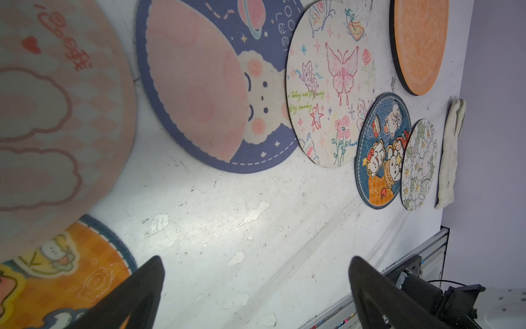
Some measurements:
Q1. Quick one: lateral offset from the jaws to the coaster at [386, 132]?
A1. right 0.210 metres

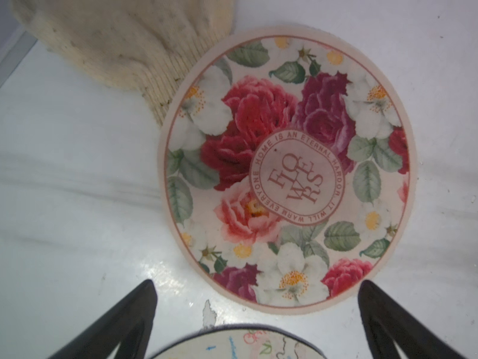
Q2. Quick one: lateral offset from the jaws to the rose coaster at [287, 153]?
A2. right 0.017 metres

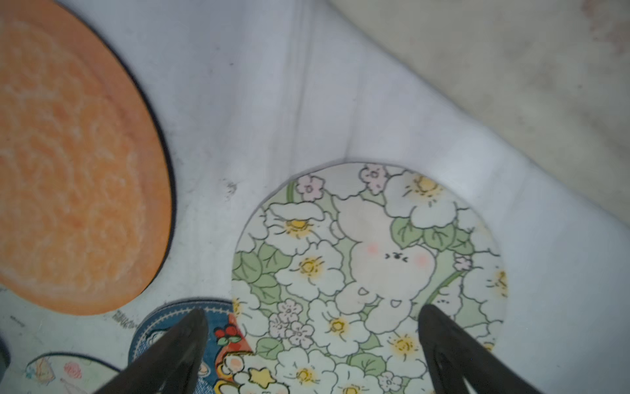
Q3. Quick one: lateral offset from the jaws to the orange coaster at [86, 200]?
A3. left 0.165 metres

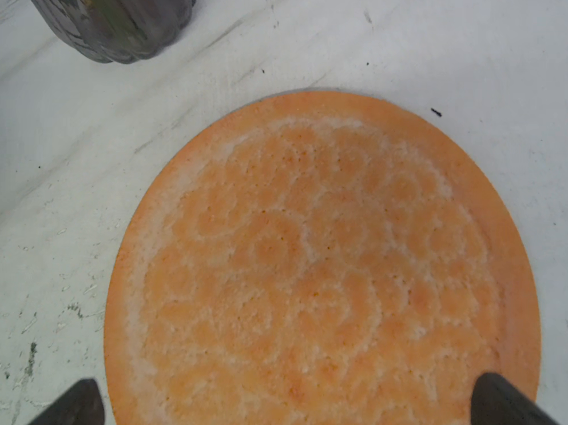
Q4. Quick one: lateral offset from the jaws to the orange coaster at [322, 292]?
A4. right 0.019 metres

